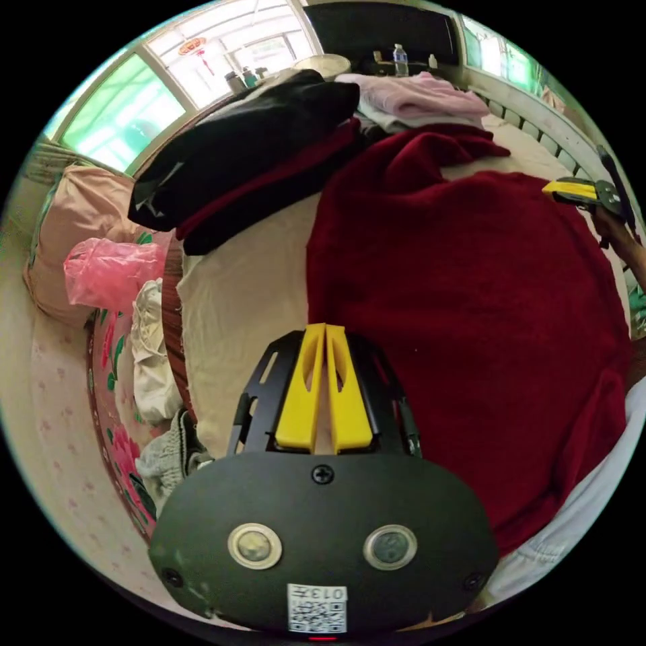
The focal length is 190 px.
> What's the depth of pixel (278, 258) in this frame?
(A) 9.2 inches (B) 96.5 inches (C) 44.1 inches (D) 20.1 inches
A
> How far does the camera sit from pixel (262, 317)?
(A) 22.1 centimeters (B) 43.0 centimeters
A
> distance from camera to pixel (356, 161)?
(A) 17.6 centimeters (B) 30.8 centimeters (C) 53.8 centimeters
A
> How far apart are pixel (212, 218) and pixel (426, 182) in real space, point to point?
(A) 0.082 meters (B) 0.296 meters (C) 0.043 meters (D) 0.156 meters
B
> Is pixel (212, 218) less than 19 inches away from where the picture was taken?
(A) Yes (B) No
A
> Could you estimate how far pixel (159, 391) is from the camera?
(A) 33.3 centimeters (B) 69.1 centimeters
A
